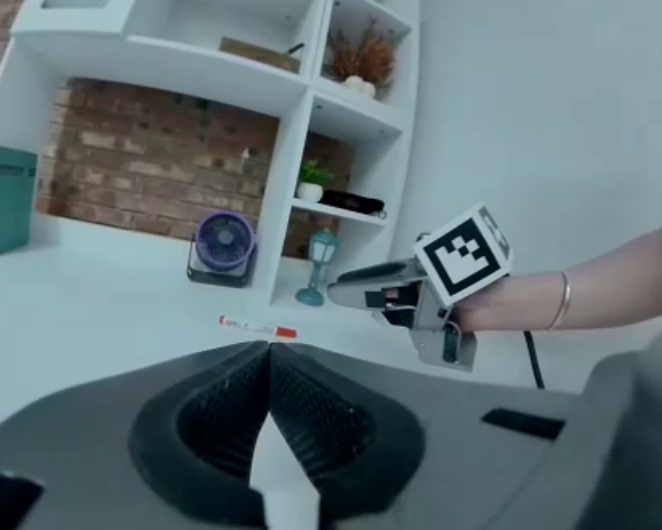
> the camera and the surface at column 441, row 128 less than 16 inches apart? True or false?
false
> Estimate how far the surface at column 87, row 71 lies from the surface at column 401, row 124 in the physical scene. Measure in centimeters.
Best guess: 85.5 centimeters.
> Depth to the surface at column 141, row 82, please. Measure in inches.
Close to 15.7 inches.
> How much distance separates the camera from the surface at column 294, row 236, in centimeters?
About 85.0 centimeters.
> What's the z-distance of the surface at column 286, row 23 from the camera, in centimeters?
Around 52.5 centimeters.
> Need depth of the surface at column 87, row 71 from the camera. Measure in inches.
11.5 inches from the camera.
